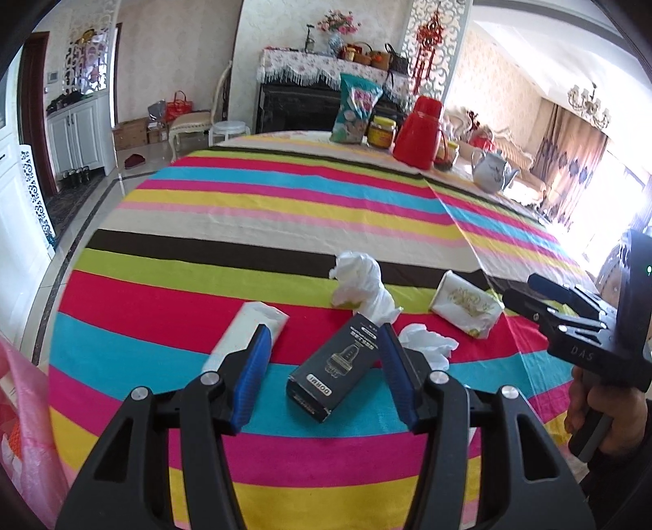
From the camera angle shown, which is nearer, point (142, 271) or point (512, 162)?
point (142, 271)

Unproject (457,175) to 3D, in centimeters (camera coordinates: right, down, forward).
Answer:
(47.6, -33.4, 77.1)

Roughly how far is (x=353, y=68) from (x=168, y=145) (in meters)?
2.48

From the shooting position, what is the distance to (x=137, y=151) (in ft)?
7.94

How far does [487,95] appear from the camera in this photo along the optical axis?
2.63 meters

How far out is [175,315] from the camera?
21.3 cm

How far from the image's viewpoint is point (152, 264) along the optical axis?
250 mm

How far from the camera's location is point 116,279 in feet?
0.72

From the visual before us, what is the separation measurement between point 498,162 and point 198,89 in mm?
3832

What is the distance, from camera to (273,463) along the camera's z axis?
0.14m

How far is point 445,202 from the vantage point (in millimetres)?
541

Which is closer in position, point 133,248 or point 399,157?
point 133,248

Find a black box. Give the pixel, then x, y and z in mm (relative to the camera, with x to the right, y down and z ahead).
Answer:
(332, 373), at (5, 73, 164)

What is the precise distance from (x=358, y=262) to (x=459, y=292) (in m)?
0.13

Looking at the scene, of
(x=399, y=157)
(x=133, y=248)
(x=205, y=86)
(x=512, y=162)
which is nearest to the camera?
(x=133, y=248)

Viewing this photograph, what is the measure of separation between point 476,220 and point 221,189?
1.831 ft

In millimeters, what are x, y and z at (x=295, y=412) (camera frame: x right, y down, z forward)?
(-23, 113, 173)

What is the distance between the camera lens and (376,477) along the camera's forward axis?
0.14m
